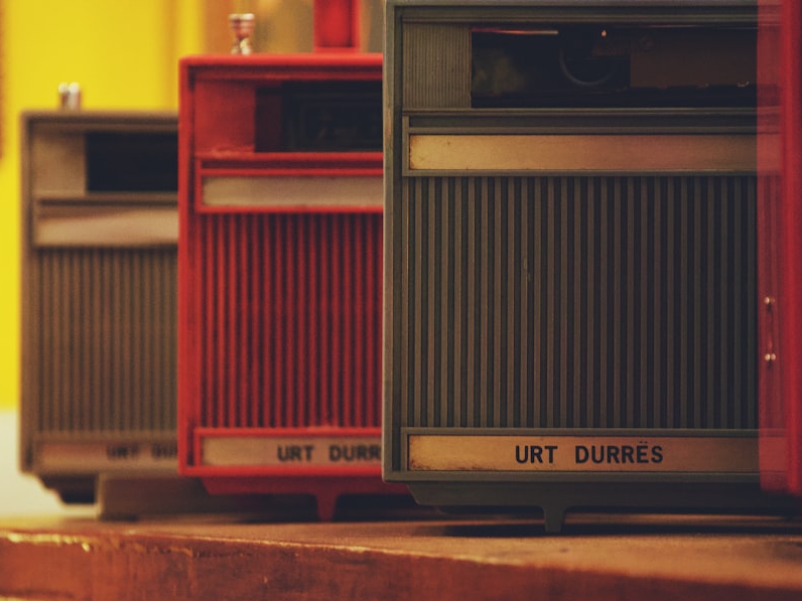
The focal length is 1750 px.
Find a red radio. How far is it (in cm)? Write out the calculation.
Position in the image: (283, 275)
Endpoints: (279, 57), (283, 492)
Apparent size = sqrt((283 - 279)**2 + (492 - 57)**2) = 435 px
Actual size ~ 20.7 cm
Distance = focal length * actual size / apparent size = 1750 * 20.7 / 435 = 83.3 cm
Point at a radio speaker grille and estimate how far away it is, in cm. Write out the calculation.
Position in the image: (579, 302)
Endpoints: (398, 302), (755, 302)
Apparent size = 755 - 398 = 357 px
Actual size ~ 15.1 cm
Distance = focal length * actual size / apparent size = 1750 * 15.1 / 357 = 74.0 cm
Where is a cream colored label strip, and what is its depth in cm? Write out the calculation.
Position in the image: (580, 452)
Endpoints: (411, 452), (756, 455)
Apparent size = sqrt((756 - 411)**2 + (455 - 452)**2) = 345 px
Actual size ~ 14.5 cm
Distance = focal length * actual size / apparent size = 1750 * 14.5 / 345 = 73.6 cm
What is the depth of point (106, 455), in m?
0.93
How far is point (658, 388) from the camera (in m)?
0.73
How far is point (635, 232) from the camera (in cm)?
74.1
